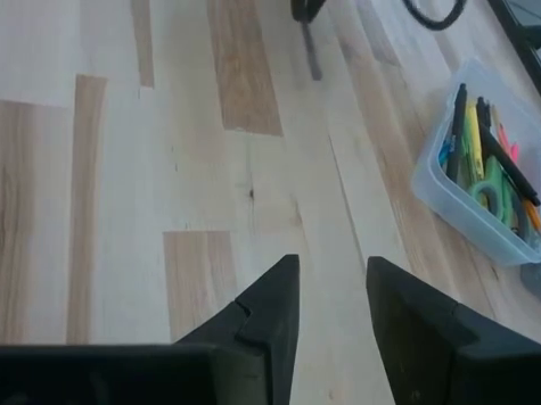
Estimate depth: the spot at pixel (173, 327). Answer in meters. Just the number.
0.187
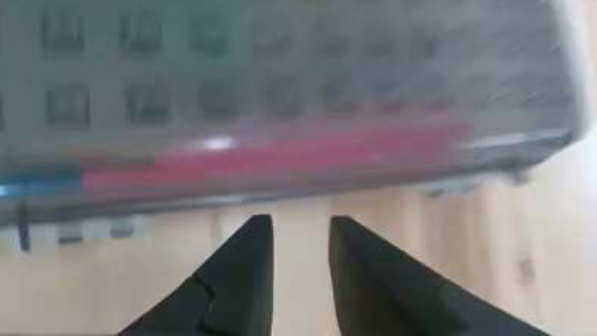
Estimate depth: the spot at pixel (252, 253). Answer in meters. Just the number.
0.084
